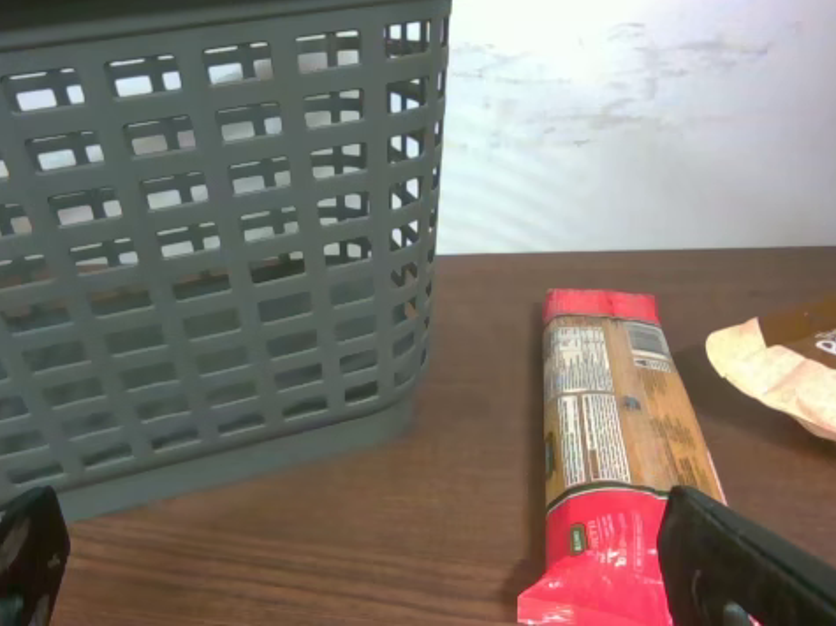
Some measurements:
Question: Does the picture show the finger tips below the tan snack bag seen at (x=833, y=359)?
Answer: yes

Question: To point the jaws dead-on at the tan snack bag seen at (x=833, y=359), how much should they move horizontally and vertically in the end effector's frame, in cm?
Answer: right: 26.1 centimetres; down: 8.8 centimetres

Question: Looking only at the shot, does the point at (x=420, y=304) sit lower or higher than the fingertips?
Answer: higher

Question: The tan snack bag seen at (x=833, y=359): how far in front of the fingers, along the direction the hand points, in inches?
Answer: 8.2 inches

